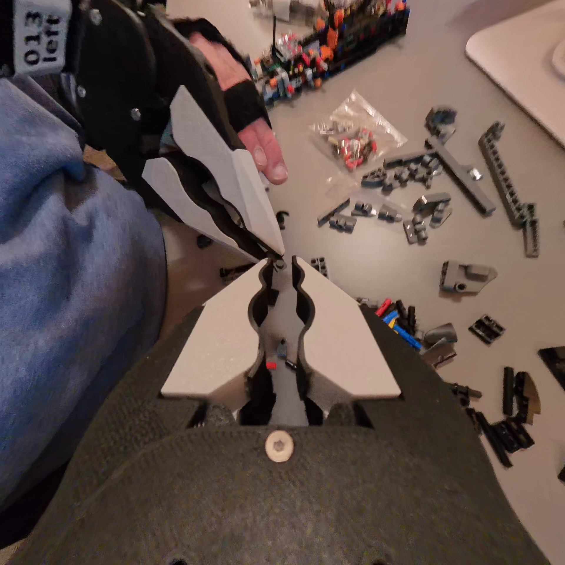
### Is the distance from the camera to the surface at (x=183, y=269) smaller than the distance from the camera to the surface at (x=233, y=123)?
No

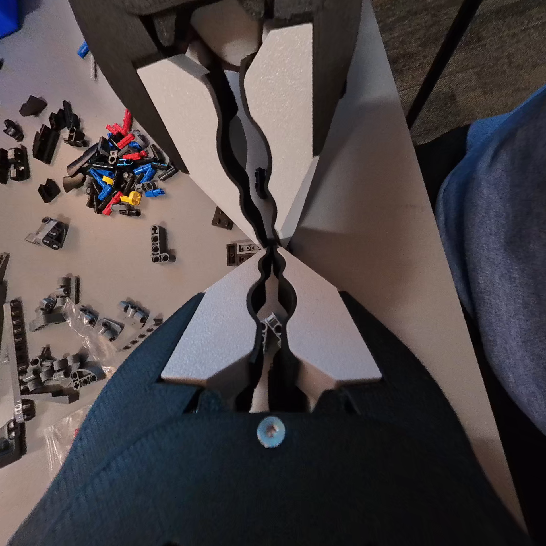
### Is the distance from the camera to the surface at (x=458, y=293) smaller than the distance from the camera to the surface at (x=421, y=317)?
No

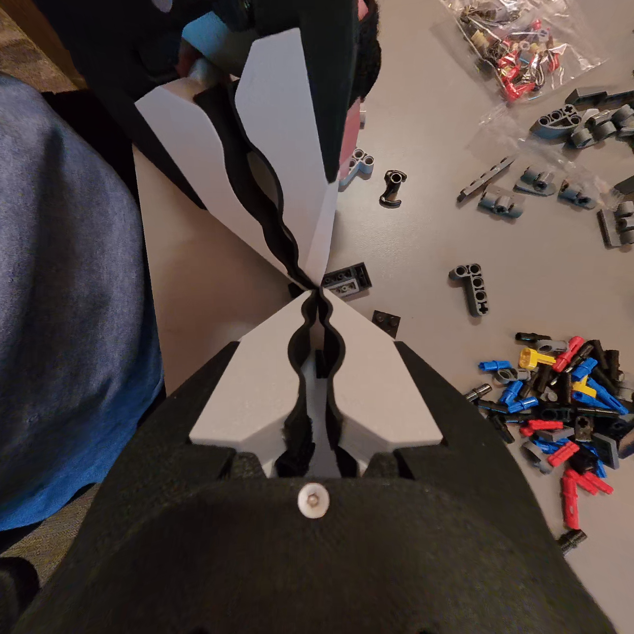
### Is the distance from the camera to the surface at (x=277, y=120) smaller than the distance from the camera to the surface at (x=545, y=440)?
Yes

